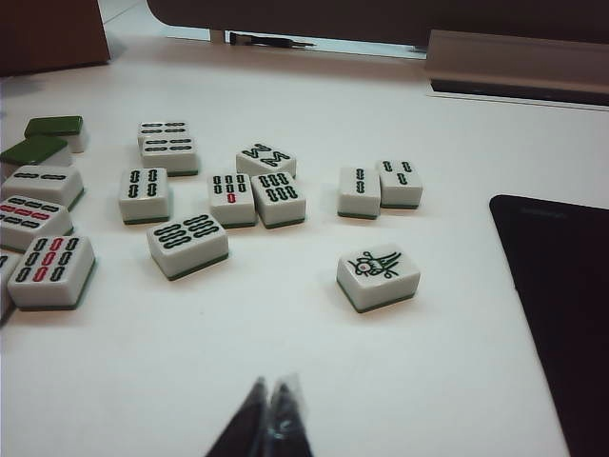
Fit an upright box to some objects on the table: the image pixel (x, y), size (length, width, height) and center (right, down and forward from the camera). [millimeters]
1. white mahjong tile: [371, 278]; [44, 33, 22]; [45, 33, 276] mm

